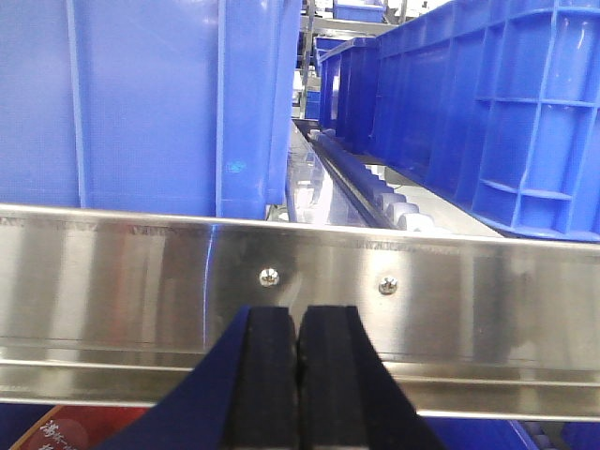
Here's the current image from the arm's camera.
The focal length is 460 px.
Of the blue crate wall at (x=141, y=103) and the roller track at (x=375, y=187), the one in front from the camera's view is the blue crate wall.
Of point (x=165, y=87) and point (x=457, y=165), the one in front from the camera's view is point (x=165, y=87).
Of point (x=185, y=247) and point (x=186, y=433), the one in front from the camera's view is point (x=186, y=433).
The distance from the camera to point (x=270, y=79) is nine inches.
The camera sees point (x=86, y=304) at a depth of nine inches.
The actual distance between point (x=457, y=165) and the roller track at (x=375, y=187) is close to three inches.
